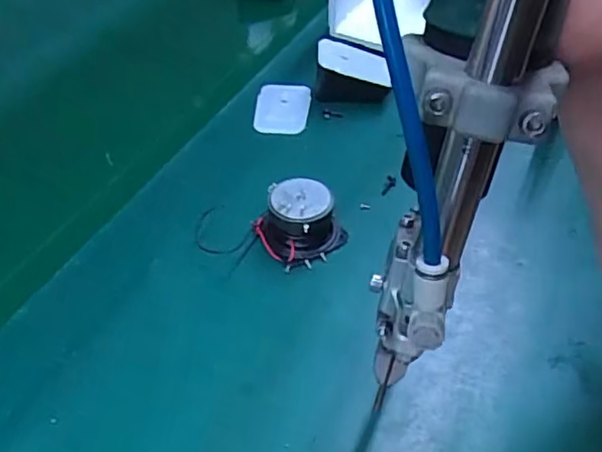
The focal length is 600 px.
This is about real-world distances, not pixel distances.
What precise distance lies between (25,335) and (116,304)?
0.181 ft

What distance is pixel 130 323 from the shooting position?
0.377 meters

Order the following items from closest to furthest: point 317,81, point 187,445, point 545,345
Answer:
1. point 187,445
2. point 545,345
3. point 317,81

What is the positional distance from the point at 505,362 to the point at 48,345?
271mm

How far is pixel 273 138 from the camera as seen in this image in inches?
19.99

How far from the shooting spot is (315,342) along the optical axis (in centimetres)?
37.3

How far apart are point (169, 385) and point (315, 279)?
0.379 feet

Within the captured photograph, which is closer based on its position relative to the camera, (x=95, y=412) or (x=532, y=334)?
(x=95, y=412)

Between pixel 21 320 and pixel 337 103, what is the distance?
304mm

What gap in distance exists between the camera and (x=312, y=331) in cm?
37.7

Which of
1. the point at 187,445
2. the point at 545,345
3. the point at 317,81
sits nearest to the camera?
the point at 187,445

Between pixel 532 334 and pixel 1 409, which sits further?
pixel 532 334

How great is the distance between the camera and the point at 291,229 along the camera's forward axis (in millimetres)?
398

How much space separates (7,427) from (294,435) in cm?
15.5

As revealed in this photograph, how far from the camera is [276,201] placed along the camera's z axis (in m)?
0.403

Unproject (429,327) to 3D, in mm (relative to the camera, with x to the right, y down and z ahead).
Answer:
(32, 25, 151)

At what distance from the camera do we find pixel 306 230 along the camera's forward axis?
15.51 inches

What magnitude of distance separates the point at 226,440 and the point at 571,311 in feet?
0.746

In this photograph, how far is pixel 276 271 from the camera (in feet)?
1.331

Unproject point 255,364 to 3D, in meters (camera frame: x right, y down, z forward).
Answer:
(-0.027, 0.082, 0.359)

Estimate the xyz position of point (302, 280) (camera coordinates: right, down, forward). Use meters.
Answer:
(0.001, 0.036, 0.401)

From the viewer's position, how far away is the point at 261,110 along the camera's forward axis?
52.6cm
